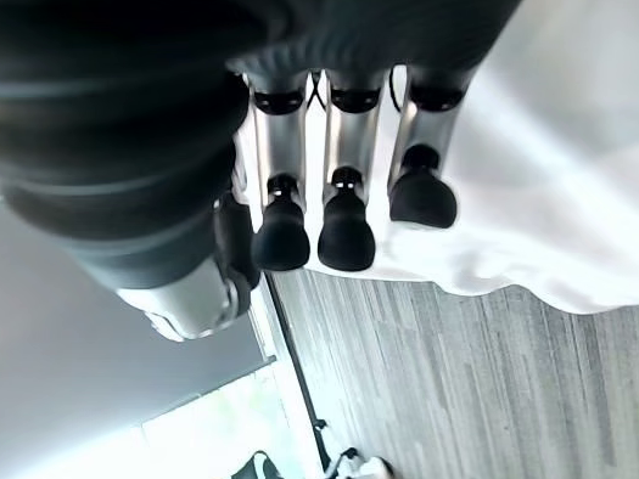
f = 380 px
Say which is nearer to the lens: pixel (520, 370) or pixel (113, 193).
It's pixel (113, 193).
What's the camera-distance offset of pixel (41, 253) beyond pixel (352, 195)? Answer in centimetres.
About 165.1 centimetres.
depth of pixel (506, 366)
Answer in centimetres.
Roughly 107.9 centimetres from the viewpoint.
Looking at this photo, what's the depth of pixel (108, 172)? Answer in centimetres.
Approximately 6.2 centimetres.
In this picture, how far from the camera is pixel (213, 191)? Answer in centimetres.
Depth: 8.0 centimetres.
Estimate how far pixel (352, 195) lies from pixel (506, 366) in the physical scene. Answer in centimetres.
They're about 110.4 centimetres apart.
